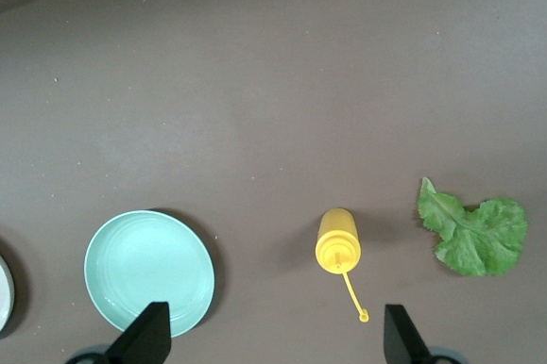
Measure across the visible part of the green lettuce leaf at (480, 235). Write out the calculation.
Real span ≈ 14.0 cm
Edge pixels: (424, 221), (521, 246)
Apparent span = √((521 − 424)² + (246 − 221)²) = 100 px
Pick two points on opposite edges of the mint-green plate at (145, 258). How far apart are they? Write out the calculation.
Real span ≈ 19.7 cm
Edge pixels: (85, 264), (214, 279)
Apparent span = √((214 − 85)² + (279 − 264)²) = 130 px
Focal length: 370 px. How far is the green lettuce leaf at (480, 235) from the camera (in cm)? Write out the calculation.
Depth = focal length × real span / apparent span = 370 × 14.0 / 100 = 51.8 cm
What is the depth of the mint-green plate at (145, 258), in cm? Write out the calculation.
Depth = focal length × real span / apparent span = 370 × 19.7 / 130 = 56.1 cm
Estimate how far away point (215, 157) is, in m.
0.528
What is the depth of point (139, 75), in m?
0.524
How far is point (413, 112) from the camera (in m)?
0.495
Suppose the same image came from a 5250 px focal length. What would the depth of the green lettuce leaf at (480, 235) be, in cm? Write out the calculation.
Depth = focal length × real span / apparent span = 5250 × 14.0 / 100 = 735.0 cm
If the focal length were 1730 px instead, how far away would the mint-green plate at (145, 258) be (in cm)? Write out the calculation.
Depth = focal length × real span / apparent span = 1730 × 19.7 / 130 = 262.2 cm
